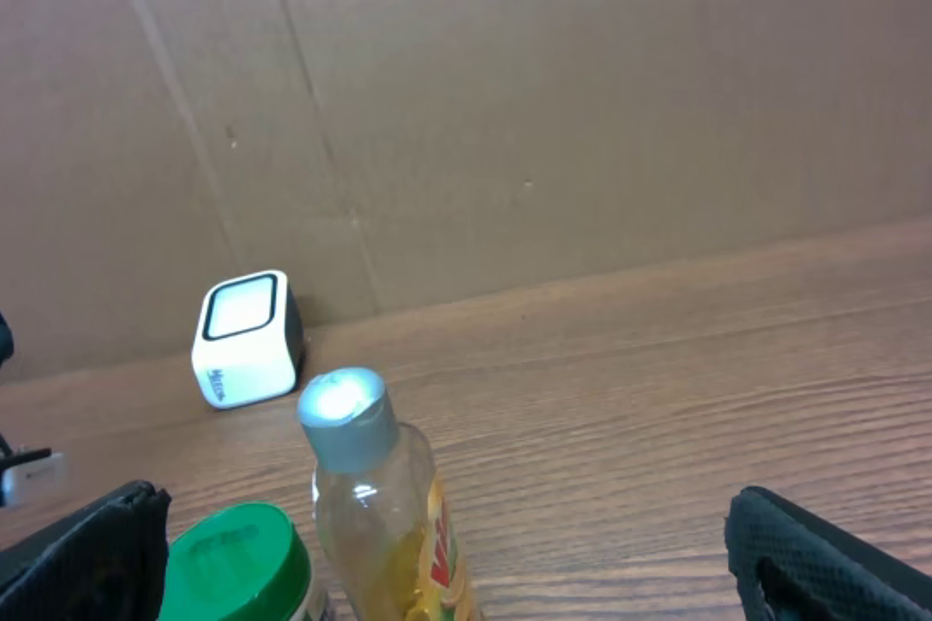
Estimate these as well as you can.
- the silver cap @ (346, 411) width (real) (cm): 3
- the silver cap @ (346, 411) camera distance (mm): 183
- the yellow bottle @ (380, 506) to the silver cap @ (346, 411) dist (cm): 4
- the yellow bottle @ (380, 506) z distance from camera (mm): 193
